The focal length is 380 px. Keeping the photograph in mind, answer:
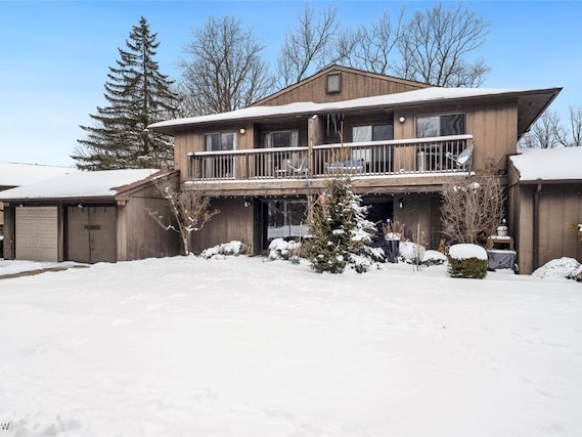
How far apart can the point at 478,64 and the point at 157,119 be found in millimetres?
21895

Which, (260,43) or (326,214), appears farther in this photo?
(260,43)

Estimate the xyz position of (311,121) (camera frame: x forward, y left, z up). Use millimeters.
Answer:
(12332, -661, 3169)

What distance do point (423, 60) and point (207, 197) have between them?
68.1 feet

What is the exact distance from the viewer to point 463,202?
32.5ft

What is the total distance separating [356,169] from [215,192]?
4869 millimetres

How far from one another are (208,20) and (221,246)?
21.9 metres

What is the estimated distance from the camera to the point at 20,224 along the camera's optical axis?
13.8 meters

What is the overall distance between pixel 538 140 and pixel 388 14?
54.5 feet

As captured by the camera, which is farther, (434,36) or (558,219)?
(434,36)

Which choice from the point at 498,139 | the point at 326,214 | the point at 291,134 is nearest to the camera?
the point at 326,214

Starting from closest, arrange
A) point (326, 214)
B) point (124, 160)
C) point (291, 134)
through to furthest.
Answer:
1. point (326, 214)
2. point (291, 134)
3. point (124, 160)

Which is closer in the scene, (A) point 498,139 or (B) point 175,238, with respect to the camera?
(A) point 498,139

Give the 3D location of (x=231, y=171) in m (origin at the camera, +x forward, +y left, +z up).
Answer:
(13.57, 2.15, 1.70)

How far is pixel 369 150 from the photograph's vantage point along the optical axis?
1234 centimetres

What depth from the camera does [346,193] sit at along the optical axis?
29.4 feet

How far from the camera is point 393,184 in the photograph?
1140 centimetres

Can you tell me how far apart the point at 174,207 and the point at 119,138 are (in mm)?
16192

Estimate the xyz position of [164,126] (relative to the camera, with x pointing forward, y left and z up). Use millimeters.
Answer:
(14152, 4812, 3488)

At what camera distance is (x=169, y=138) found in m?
26.8

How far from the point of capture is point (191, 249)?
1428cm

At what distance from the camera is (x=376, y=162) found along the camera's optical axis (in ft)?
41.1

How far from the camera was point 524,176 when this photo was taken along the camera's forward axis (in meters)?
9.20
